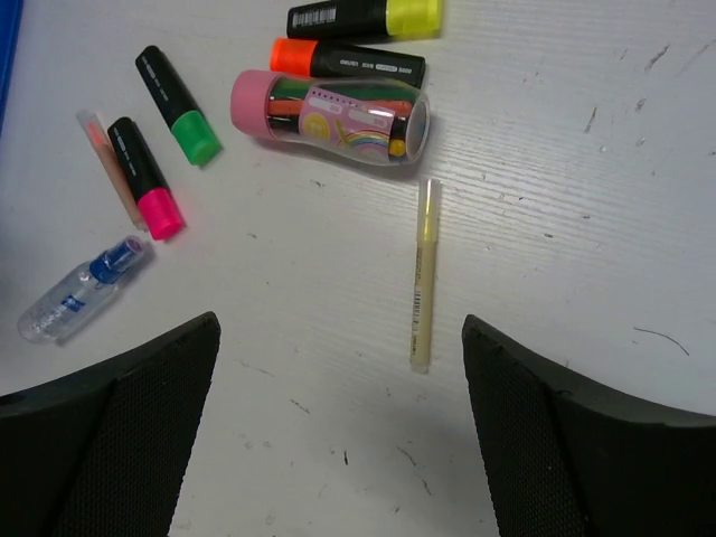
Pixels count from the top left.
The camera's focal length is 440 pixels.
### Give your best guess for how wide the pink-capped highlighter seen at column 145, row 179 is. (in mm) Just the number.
27

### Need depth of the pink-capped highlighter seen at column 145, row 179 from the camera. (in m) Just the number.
0.333

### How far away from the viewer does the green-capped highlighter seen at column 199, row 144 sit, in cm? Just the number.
31.6

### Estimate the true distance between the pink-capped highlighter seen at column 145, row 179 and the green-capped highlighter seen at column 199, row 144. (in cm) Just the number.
5.5

